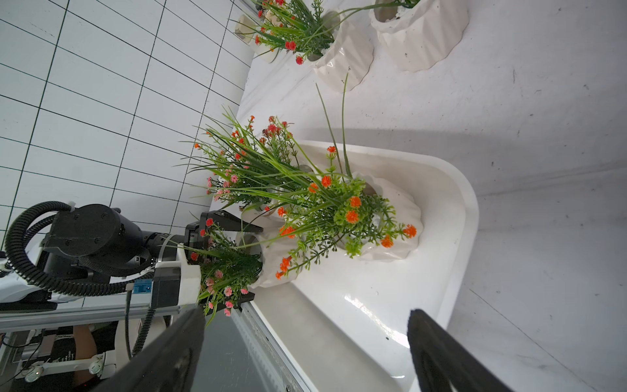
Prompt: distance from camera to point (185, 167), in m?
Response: 0.755 metres.

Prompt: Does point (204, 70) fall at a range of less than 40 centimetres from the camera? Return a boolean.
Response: False

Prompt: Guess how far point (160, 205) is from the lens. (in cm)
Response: 73.3 centimetres.

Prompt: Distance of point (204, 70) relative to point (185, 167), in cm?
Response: 30.8 centimetres.

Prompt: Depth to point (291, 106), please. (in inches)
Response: 20.3 inches.

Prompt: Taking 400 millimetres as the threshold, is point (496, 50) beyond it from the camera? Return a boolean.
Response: False

